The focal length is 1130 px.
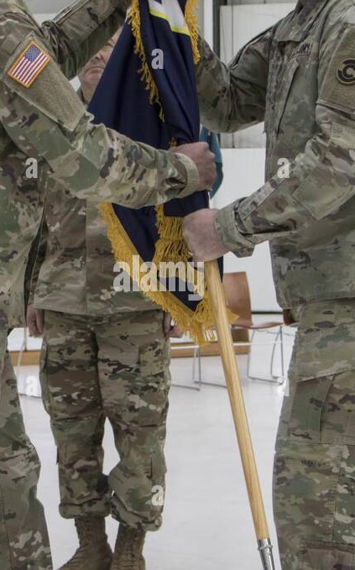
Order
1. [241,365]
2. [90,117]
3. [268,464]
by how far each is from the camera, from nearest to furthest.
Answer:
[90,117], [268,464], [241,365]

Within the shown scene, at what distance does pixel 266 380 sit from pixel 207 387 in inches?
19.0

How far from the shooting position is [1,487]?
2.38 meters

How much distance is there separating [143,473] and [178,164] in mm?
1329

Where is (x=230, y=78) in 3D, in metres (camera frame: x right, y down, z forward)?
(0.13, -0.51, 2.82)

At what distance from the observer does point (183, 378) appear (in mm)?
8244

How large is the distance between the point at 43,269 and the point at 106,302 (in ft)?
0.89

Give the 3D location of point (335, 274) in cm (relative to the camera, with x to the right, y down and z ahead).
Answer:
(33, -2, 235)

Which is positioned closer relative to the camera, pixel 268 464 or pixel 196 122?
pixel 196 122

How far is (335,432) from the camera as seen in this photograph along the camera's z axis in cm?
230

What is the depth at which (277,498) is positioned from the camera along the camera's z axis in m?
2.35

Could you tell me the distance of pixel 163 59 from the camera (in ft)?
8.96

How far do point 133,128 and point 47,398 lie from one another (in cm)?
103

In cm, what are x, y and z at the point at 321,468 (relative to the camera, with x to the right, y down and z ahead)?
(29, 37, 231)

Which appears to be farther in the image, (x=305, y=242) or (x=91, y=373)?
(x=91, y=373)

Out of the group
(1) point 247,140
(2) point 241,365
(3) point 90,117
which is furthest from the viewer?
(1) point 247,140

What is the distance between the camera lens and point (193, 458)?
17.7 feet

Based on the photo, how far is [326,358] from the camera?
2313 millimetres

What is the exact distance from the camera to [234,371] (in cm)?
258

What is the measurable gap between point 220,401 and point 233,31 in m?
7.36

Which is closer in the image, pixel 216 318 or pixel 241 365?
pixel 216 318

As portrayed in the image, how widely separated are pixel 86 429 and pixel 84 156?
1480mm

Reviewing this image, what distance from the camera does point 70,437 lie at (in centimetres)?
345
